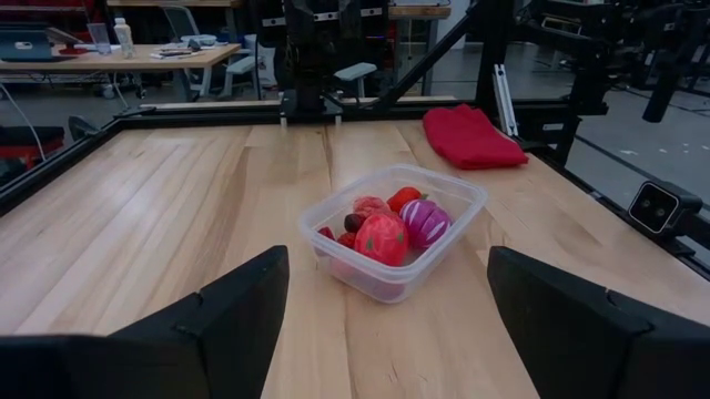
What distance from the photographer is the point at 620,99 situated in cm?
405.3

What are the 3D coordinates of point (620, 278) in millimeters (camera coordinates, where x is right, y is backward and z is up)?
(245, -331, -71)

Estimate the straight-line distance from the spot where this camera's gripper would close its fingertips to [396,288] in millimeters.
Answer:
184

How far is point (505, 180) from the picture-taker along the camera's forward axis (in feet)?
1.666

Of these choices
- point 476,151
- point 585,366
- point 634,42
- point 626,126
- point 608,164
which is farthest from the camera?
point 626,126

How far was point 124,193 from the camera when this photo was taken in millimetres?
474

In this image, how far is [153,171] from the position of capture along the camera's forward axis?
0.532 m

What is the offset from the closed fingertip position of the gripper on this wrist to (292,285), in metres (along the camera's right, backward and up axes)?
(-0.069, -0.214, -0.055)

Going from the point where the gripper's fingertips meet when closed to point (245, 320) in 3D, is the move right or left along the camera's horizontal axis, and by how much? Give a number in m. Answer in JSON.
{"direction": "left", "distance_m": 0.033}

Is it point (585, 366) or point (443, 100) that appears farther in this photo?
point (443, 100)

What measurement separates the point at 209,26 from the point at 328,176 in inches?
147.74

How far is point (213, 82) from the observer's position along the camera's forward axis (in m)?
3.236

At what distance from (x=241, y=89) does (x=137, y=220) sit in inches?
122.57

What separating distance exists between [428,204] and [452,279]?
0.247 ft

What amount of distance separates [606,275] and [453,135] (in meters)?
0.342

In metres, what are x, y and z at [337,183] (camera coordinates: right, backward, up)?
(-0.027, -0.497, 0.027)

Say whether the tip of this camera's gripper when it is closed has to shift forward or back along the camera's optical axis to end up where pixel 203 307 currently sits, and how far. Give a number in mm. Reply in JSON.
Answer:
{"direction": "back", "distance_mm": 42}

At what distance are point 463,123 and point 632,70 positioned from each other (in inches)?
14.67

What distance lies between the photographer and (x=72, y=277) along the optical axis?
1.089ft

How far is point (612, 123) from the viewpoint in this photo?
11.382 feet

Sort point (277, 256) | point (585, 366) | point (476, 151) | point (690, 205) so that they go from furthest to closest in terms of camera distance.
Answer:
point (476, 151), point (690, 205), point (277, 256), point (585, 366)

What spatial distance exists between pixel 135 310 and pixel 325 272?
0.162m

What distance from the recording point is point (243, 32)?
3628 millimetres

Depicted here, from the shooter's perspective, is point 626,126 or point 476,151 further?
point 626,126

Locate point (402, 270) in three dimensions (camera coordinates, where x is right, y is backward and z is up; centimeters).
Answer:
(3.4, -27.2, -5.2)

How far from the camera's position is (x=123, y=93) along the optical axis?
363.5 cm
